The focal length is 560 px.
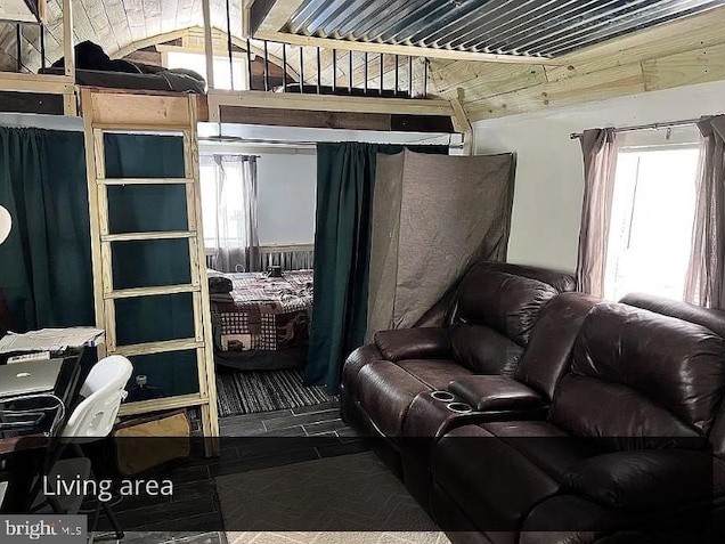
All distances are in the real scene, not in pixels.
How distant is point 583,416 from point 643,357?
36 centimetres

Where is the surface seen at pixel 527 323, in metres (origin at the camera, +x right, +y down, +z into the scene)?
(0.90, 0.28, 3.03)

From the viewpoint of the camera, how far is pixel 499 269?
3.50 meters

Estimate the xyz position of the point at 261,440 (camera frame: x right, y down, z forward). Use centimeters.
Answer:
(-61, 102, 338)

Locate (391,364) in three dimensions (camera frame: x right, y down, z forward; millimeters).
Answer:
(168, 533, 3215)

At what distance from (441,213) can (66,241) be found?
2.26 metres

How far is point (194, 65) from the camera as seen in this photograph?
5793mm

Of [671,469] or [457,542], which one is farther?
[457,542]

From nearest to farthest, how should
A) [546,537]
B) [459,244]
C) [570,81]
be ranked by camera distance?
[546,537] < [570,81] < [459,244]

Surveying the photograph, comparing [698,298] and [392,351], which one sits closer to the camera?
[698,298]

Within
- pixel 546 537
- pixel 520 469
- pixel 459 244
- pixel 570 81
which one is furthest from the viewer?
pixel 459 244

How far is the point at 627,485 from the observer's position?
1754 millimetres

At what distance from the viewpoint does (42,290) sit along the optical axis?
10.4 ft

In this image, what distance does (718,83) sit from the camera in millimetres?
2331

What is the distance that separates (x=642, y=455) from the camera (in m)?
1.90

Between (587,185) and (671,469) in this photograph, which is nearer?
(671,469)

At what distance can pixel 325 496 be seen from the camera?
282cm

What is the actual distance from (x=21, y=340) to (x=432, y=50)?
7.70ft

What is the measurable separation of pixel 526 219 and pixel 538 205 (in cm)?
15

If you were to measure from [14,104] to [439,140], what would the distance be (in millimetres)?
2783

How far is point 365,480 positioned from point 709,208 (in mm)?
2103

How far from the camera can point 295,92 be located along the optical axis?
3622 millimetres

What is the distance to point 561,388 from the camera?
2.56 m
